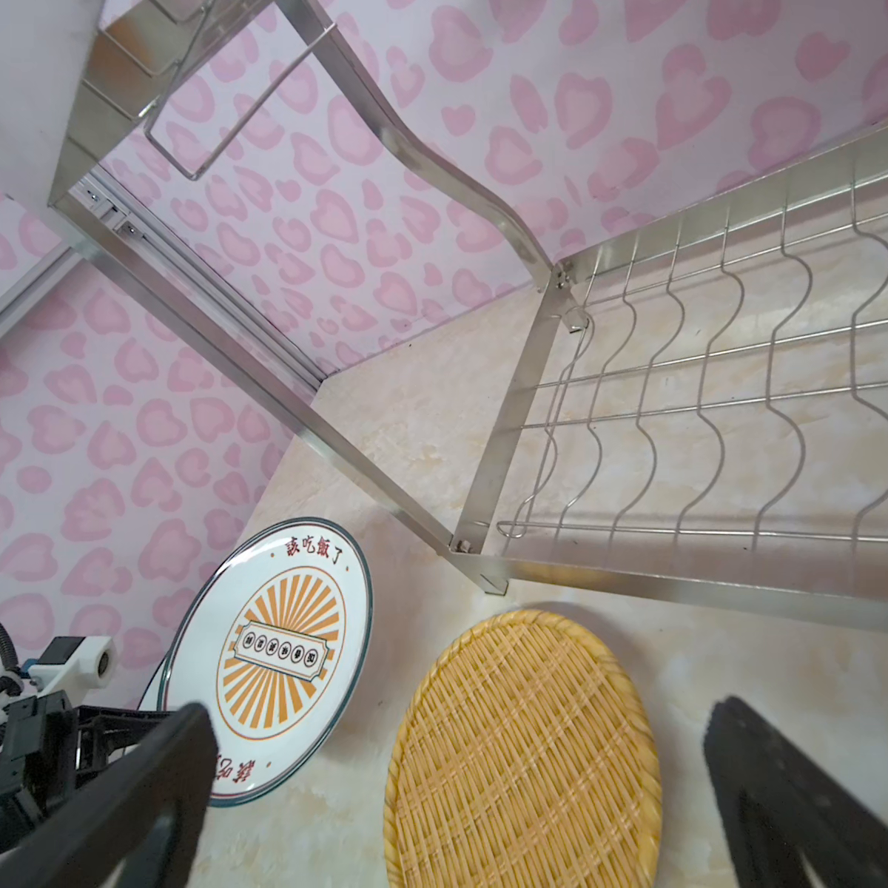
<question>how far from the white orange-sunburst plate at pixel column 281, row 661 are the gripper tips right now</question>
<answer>Estimated at 13.9 in.</answer>
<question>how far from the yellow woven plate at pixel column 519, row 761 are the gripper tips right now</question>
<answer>Estimated at 9.2 in.</answer>
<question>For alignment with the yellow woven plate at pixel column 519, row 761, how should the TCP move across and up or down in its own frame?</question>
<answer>It's 1.5 in right and 7.8 in down.</answer>
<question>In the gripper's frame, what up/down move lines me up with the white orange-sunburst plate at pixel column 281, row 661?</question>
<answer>Shift 9.3 in down.</answer>
